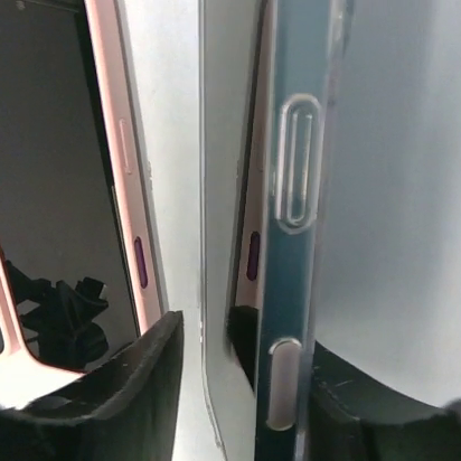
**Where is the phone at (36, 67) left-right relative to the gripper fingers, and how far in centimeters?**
6.8 left

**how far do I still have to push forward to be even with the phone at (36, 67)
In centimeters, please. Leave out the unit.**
7.2

